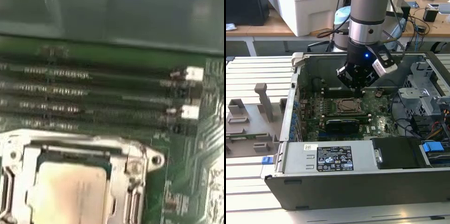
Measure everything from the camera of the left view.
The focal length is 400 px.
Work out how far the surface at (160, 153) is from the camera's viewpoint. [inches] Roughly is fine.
9 inches
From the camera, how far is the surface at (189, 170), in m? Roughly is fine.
0.24 meters
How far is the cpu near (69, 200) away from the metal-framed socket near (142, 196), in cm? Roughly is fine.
4 centimeters
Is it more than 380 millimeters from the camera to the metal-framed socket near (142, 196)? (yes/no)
no
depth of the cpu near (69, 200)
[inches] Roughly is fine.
9 inches
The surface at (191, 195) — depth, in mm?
238 millimeters
